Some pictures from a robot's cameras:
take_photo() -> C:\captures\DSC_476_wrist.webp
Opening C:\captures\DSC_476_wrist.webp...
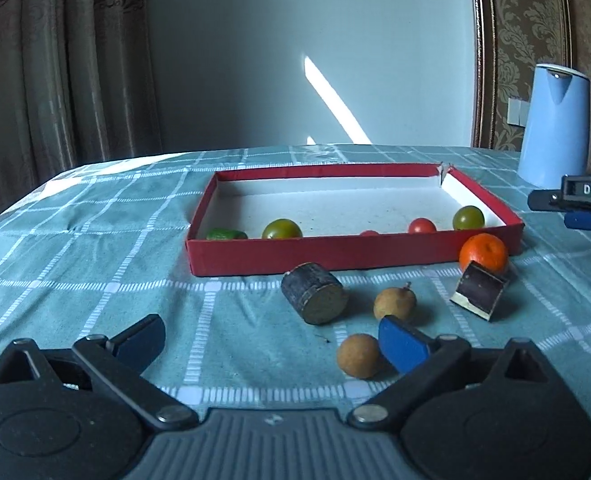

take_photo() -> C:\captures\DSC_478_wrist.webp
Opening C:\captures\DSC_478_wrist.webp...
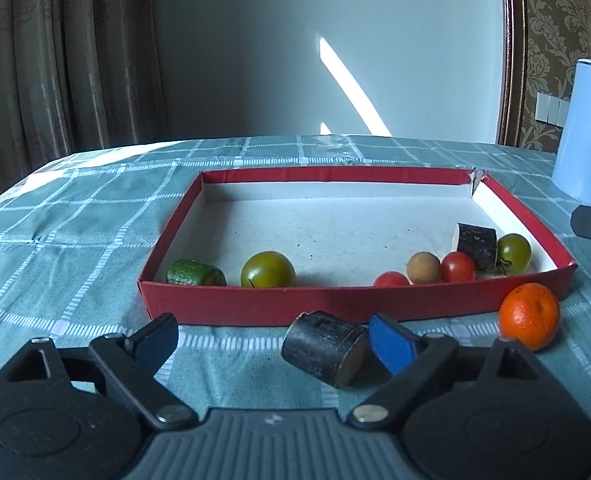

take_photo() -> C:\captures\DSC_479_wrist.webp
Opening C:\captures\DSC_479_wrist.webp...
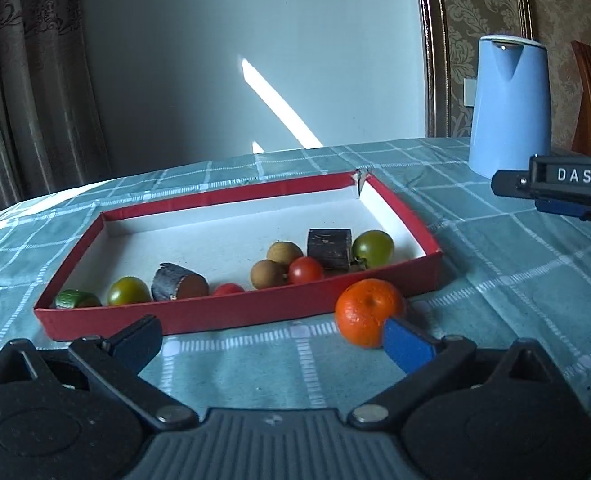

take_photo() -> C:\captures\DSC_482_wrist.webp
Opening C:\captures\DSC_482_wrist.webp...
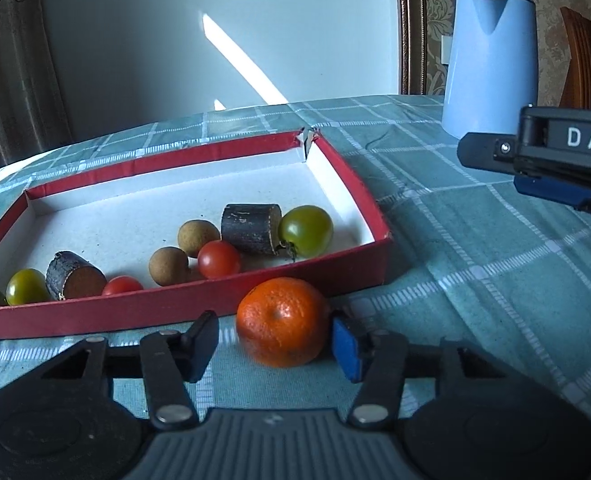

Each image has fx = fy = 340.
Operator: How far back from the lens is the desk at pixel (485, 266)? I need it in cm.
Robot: 20.8 cm
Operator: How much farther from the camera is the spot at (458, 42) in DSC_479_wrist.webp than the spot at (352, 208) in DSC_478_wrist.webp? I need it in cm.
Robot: 47.8 cm
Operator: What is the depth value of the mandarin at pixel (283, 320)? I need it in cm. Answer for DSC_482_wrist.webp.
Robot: 14.0 cm
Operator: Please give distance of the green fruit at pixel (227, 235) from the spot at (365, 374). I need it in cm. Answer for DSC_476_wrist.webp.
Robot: 15.4 cm
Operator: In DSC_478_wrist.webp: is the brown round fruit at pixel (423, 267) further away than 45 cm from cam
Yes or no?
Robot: no
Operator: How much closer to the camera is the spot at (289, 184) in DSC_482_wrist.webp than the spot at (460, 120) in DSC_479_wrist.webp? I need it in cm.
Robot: 62.2 cm
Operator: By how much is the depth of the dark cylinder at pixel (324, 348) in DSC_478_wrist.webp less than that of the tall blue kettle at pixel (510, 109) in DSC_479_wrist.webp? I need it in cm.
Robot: 25.2 cm
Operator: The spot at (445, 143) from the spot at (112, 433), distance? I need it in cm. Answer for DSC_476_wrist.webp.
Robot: 125.4 cm
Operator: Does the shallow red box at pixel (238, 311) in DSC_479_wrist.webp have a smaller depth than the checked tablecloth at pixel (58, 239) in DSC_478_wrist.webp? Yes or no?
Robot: yes
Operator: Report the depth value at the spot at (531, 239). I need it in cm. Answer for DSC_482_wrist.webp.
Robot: 22.7 cm
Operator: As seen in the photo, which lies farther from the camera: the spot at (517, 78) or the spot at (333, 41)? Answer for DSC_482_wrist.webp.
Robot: the spot at (333, 41)
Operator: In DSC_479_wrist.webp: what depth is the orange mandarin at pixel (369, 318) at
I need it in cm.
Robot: 18.9 cm
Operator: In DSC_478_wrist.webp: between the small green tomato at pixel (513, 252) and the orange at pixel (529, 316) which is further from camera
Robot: the small green tomato
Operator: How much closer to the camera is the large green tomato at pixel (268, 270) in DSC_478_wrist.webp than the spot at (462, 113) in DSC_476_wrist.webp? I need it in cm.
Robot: 82.1 cm
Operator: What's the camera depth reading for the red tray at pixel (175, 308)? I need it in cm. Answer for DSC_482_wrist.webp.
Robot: 16.8 cm
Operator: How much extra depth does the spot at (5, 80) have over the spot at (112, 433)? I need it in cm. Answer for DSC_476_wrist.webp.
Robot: 50.5 cm
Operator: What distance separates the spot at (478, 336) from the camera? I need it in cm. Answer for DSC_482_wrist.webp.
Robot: 16.1 cm
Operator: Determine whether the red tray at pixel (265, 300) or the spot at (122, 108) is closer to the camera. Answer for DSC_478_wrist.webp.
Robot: the red tray at pixel (265, 300)
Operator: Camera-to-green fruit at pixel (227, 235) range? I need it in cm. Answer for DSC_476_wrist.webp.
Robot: 26.6 cm
